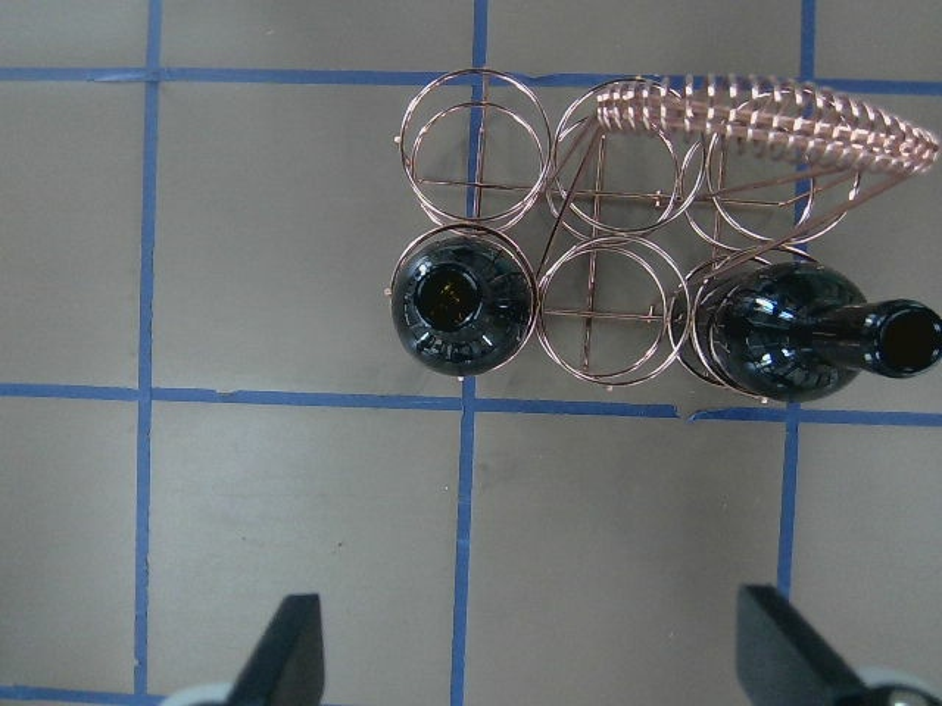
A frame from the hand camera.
Operator: The bottle near (x=789, y=331) sits on which side of the fingers, left or right? Tell me briefly.
Robot: I'm going with right.
Operator: From the wrist camera's point of view, how high or low is the bottle near (x=789, y=331) relative to the gripper's aim, in millimeters? Tell me briefly.
Robot: Around 54mm up, I think.
Operator: How far to go forward till I'm level with the bottle near (x=789, y=331), in millimeters? Tell me briefly.
Robot: That'd be 162mm.
